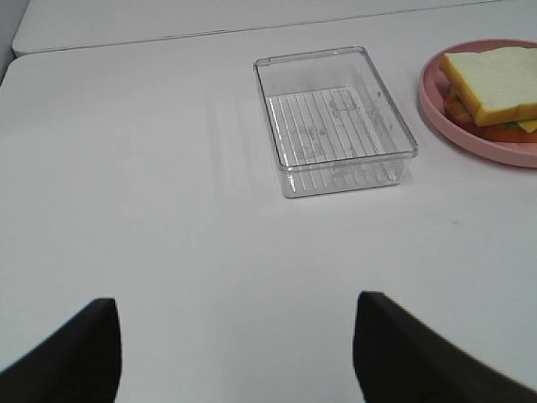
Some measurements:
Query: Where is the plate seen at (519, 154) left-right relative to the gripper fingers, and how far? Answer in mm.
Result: 286 millimetres to the right, more or less.
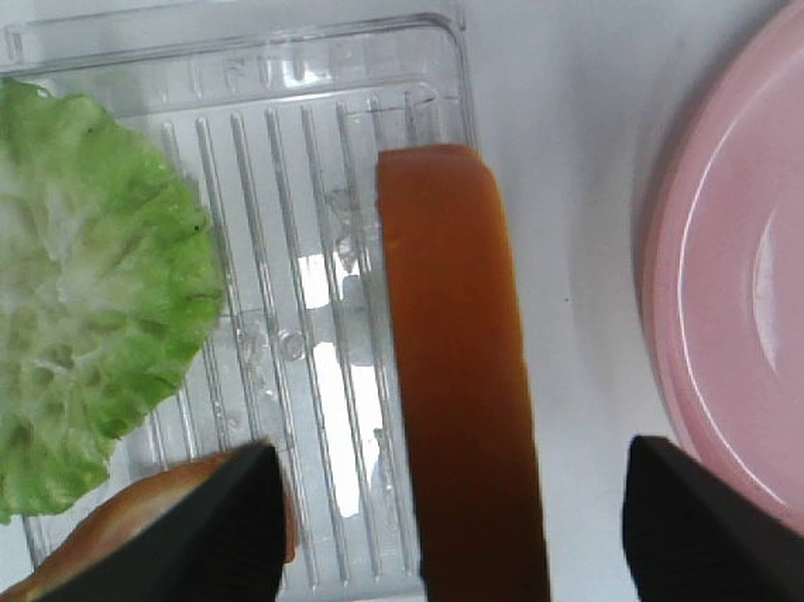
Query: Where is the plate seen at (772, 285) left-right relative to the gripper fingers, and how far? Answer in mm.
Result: 108 millimetres to the right, more or less.
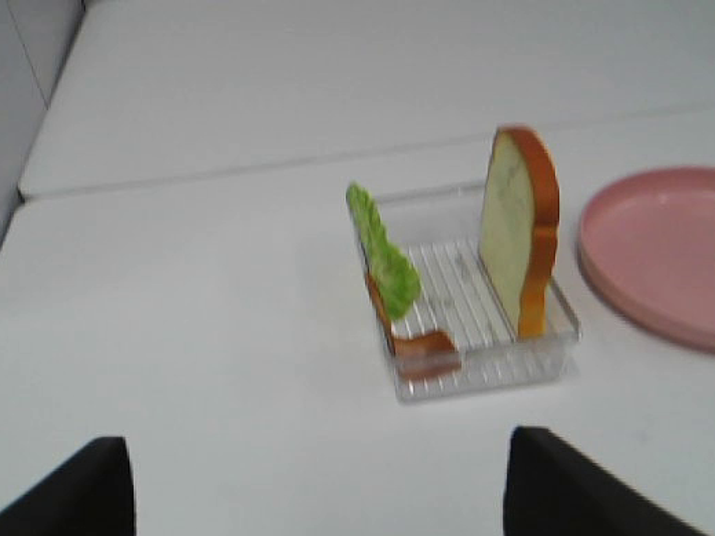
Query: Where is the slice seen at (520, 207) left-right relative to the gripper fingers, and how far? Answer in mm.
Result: 151 millimetres to the right, more or less.
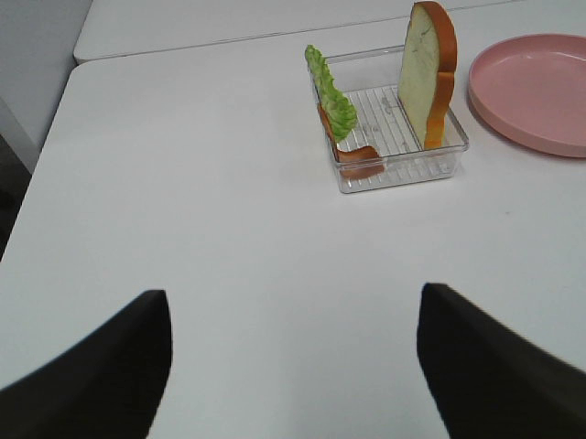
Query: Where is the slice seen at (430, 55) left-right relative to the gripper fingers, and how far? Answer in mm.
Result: 141 millimetres to the right, more or less.
